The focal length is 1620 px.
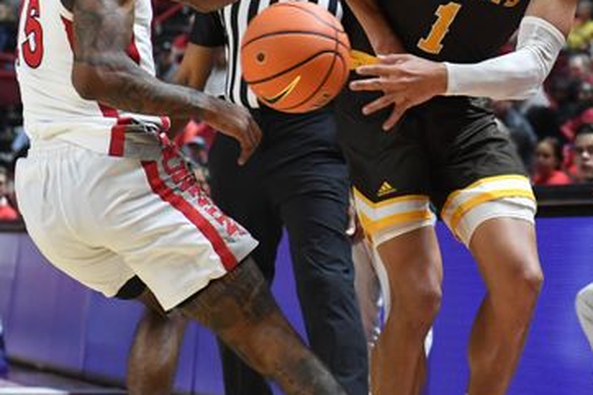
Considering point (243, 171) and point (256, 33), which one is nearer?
point (256, 33)

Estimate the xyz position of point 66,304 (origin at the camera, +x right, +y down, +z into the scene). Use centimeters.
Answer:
(-156, 72, 1099)

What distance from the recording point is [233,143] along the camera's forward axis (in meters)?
5.47

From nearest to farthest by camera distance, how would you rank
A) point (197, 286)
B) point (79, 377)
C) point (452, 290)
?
point (197, 286) < point (452, 290) < point (79, 377)

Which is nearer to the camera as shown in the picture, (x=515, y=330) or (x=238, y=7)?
(x=515, y=330)

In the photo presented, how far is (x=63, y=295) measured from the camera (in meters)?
11.0

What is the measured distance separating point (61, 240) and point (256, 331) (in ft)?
1.96

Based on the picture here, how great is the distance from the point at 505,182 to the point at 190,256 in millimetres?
953

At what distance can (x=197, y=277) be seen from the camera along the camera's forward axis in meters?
4.23

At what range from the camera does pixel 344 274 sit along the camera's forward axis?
5215 mm

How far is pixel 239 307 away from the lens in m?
4.24

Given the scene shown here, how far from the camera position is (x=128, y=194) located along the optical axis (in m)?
4.26

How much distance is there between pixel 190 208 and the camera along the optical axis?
4286mm

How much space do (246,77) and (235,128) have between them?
0.47m

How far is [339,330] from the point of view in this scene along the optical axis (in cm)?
512

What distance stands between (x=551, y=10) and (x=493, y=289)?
80 centimetres

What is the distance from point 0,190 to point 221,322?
1020cm

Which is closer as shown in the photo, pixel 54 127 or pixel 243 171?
pixel 54 127

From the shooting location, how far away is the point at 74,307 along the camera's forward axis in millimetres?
10846

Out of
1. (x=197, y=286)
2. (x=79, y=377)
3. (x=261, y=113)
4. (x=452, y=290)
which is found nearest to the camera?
(x=197, y=286)

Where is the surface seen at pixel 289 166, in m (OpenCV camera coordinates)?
(-0.02, -0.10, 5.34)

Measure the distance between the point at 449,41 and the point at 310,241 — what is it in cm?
91

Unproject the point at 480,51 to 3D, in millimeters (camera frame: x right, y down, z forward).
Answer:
(543, -430, 4749)
